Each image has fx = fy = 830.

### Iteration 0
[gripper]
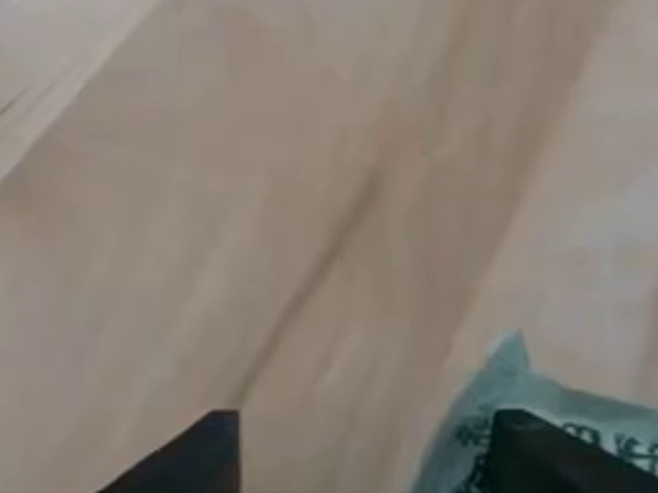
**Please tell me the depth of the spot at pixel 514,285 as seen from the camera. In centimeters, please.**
12.9 cm

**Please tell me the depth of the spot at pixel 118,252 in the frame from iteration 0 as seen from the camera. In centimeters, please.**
14.6 cm

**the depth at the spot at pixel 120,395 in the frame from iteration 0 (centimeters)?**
12.7 cm


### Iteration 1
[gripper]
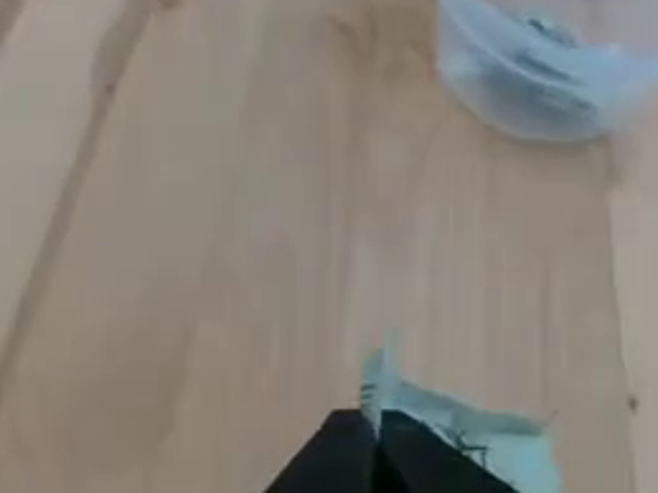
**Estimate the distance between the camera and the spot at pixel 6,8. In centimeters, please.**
32.1 cm

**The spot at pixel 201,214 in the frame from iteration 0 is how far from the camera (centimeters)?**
14.8 cm

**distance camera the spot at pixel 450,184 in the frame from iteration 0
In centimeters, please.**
14.5 cm

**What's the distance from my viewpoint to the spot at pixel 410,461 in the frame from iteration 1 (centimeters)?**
8.7 cm

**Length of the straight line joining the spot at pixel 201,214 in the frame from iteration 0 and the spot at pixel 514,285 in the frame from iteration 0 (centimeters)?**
5.6 cm

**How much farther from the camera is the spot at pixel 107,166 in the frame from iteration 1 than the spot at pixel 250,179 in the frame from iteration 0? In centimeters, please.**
13.1 cm

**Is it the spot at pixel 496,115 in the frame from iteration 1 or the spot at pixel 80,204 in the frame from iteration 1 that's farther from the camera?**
The spot at pixel 496,115 in the frame from iteration 1

